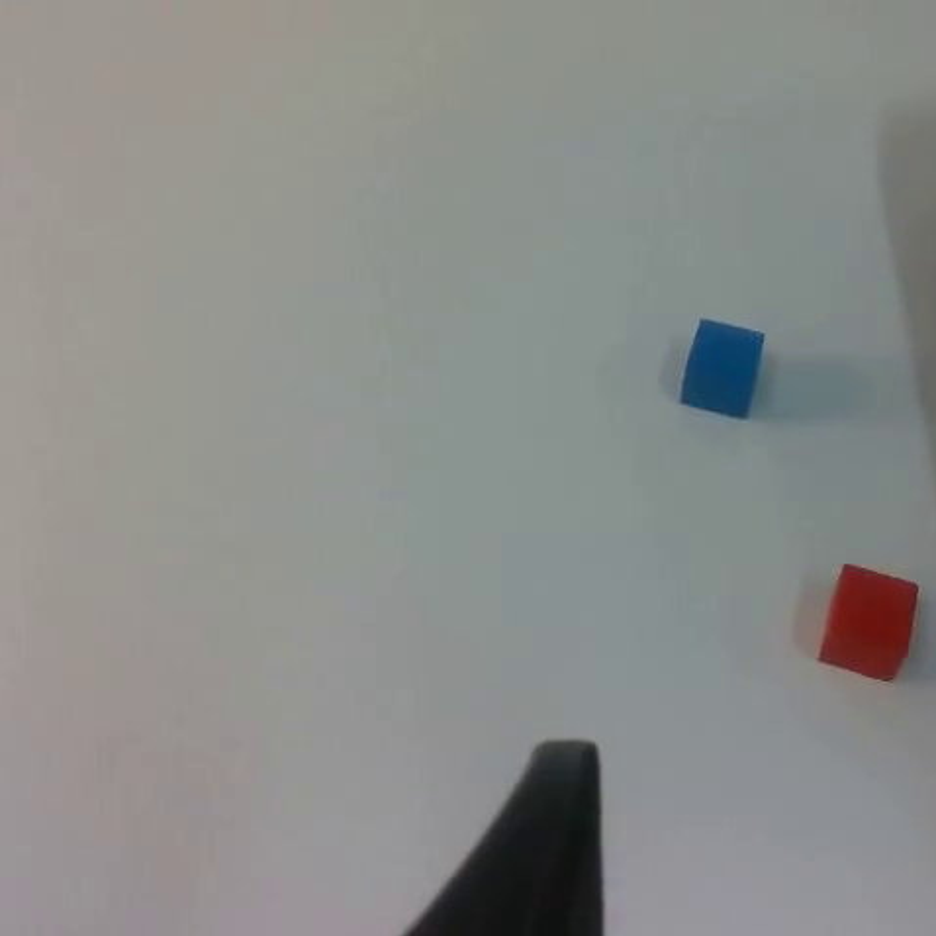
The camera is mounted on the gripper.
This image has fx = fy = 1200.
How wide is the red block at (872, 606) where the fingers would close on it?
Around 3.1 cm across.
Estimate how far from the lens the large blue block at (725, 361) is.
Its depth is about 50.1 cm.
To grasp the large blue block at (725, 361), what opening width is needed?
The large blue block at (725, 361): about 3.0 cm.
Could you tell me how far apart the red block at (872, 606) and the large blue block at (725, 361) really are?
I get 12.3 cm.
